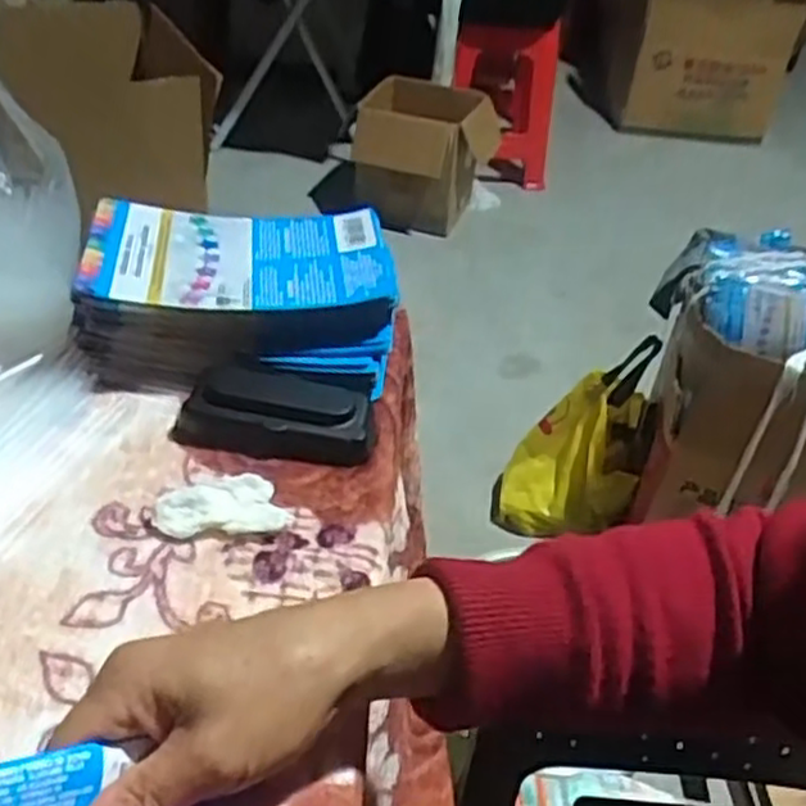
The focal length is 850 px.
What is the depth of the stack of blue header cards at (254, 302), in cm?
54.6
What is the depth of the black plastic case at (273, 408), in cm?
49.3
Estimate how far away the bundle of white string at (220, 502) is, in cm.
44.0
